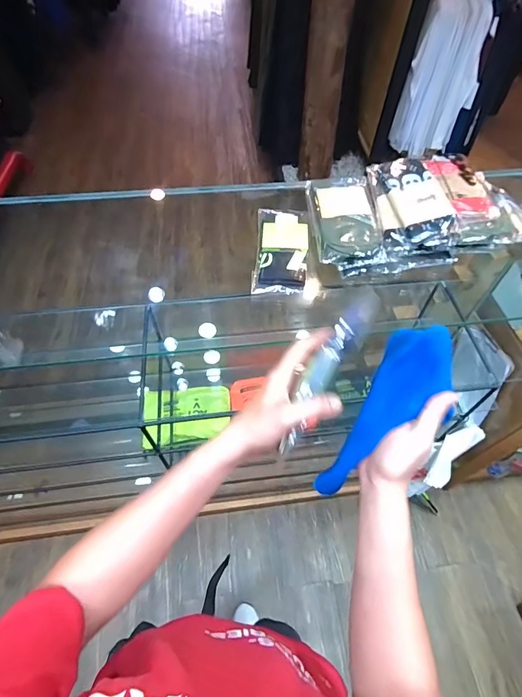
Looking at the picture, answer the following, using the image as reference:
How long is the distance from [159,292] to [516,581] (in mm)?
2448

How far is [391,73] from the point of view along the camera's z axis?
7.033 ft

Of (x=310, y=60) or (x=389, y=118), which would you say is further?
(x=389, y=118)

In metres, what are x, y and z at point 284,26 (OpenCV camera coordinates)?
(0.133, -1.814, 2.121)

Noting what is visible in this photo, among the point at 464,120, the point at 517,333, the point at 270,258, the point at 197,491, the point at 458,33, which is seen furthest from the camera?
the point at 464,120

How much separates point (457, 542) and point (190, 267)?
6.312 feet

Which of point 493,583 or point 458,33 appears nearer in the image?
point 493,583

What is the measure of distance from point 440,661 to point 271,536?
2.224 feet

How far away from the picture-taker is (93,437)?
5.239 ft

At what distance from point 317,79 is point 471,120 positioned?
94.6 cm

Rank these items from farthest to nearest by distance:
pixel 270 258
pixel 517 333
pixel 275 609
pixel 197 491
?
1. pixel 275 609
2. pixel 517 333
3. pixel 270 258
4. pixel 197 491

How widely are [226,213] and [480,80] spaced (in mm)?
1575

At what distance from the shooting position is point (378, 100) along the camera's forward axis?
2334 mm

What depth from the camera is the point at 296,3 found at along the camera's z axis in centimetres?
201.1

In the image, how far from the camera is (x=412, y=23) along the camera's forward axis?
1904mm

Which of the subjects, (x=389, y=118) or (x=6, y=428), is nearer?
(x=6, y=428)

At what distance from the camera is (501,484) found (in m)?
1.63

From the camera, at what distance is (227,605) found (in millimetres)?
1339

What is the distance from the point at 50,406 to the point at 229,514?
81.7 cm

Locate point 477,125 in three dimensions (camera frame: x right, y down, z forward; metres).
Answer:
(1.310, -1.343, 2.273)

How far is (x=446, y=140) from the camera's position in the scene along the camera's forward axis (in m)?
2.30

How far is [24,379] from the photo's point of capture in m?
1.66

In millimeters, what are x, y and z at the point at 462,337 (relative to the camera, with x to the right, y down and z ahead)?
(680, -38, 1268)
